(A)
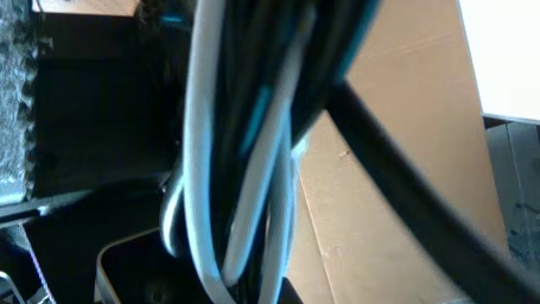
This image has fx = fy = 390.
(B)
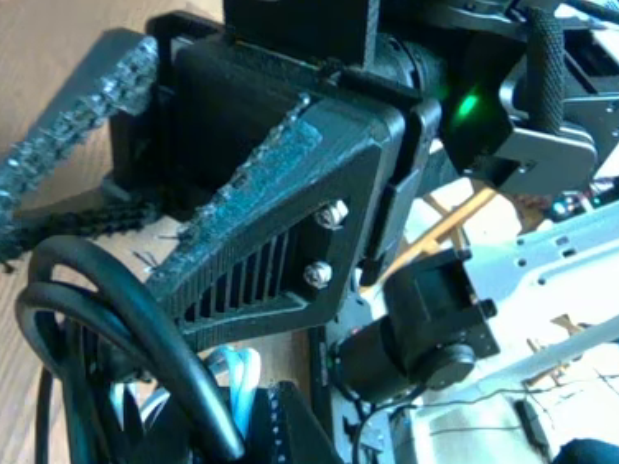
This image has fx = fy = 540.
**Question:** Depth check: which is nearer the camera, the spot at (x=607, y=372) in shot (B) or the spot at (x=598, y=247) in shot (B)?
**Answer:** Going with the spot at (x=598, y=247) in shot (B).

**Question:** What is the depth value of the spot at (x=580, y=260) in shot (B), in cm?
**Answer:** Depth: 37.5 cm.

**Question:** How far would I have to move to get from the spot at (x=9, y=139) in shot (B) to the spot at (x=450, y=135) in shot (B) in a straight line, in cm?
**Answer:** About 35.1 cm apart.

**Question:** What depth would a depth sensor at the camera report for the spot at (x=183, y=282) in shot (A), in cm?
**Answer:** It's about 11.2 cm away.

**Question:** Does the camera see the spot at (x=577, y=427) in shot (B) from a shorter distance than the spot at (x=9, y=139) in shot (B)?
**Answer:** no

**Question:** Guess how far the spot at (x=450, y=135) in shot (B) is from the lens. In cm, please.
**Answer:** Somewhere near 24.8 cm.

